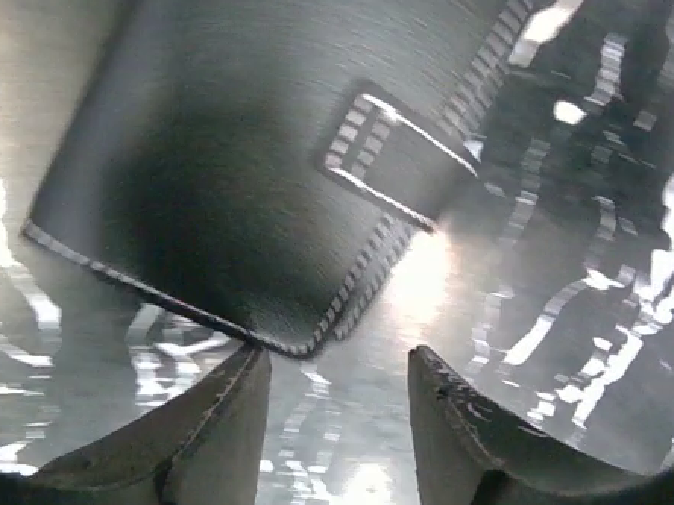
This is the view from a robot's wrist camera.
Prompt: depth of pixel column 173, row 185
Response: 12.1 centimetres

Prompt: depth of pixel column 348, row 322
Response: 16.4 centimetres

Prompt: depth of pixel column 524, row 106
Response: 16.0 centimetres

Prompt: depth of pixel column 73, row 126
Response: 12.4 centimetres

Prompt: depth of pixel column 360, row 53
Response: 12.2 centimetres

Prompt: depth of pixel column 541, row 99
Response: 16.1 centimetres

